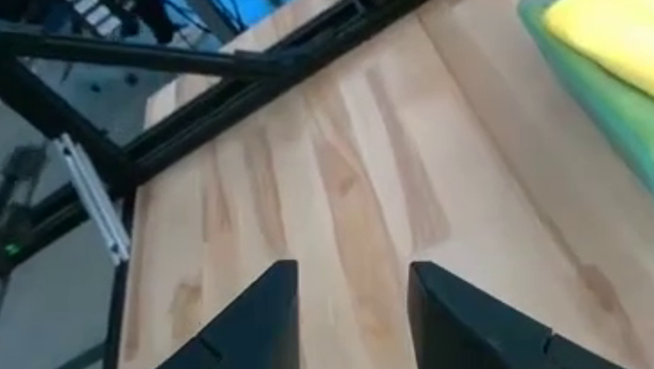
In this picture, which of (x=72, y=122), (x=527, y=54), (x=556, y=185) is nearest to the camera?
(x=556, y=185)

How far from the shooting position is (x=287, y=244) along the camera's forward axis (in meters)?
0.487

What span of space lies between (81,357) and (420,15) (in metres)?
1.777

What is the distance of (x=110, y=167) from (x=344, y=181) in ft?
1.003

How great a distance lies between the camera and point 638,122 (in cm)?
31.2

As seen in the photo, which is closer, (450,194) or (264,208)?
(450,194)

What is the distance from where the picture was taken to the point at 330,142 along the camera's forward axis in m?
0.541

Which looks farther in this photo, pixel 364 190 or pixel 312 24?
pixel 312 24

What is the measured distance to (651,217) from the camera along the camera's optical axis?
0.338 metres

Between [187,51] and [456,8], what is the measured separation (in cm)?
26.9

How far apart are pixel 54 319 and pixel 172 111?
1.784 metres

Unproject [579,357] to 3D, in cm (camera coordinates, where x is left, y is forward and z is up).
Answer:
(-3.0, 7.1, -2.1)

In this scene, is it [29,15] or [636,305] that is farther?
[29,15]

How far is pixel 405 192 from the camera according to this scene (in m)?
0.452

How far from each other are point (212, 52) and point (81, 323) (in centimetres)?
174.5

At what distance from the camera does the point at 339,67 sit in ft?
1.994

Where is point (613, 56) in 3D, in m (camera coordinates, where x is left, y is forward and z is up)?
(-0.157, 0.323, 0.070)

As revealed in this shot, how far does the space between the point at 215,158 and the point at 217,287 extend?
176mm

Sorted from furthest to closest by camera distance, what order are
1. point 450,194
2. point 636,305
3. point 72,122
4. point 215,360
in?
point 72,122
point 450,194
point 636,305
point 215,360

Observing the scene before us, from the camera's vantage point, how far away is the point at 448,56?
0.526 m

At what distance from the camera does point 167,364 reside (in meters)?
0.065

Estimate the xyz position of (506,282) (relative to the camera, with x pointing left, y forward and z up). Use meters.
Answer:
(-0.110, 0.362, -0.060)

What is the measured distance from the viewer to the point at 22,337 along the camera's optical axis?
2.205 meters
